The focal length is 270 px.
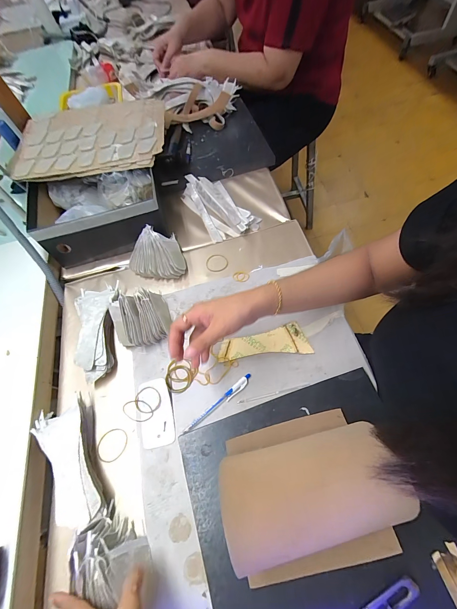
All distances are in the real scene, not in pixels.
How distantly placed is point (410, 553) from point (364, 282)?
1.139ft

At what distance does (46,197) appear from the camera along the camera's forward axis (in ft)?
2.022

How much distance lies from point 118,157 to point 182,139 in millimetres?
225

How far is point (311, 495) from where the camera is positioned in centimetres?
24.5

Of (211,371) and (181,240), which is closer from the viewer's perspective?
(211,371)

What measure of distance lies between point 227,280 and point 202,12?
41.46 inches

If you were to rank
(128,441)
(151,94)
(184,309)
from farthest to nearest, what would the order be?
(151,94) → (184,309) → (128,441)

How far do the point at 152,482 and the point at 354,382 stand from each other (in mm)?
338

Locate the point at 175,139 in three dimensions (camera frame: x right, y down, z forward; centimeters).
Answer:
(-13.3, -42.3, 71.0)

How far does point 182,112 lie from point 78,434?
2.607 ft

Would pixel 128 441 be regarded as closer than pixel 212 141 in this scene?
Yes

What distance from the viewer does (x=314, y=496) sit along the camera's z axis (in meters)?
0.244

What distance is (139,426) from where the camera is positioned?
1.419ft

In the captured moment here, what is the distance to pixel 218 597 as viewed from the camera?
31.2 cm

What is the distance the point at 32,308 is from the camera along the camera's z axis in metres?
0.544

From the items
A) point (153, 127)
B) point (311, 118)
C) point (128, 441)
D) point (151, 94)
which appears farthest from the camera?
point (311, 118)

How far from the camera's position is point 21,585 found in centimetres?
34.9

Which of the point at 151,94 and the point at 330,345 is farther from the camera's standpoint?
the point at 151,94

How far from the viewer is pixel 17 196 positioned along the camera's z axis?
0.712m

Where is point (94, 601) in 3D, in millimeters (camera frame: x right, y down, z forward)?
(-154, 344, 301)

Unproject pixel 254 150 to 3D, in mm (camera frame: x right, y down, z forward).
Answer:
(69, -395, 707)

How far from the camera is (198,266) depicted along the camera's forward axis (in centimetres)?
57.0

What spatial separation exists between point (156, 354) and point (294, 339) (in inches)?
9.73
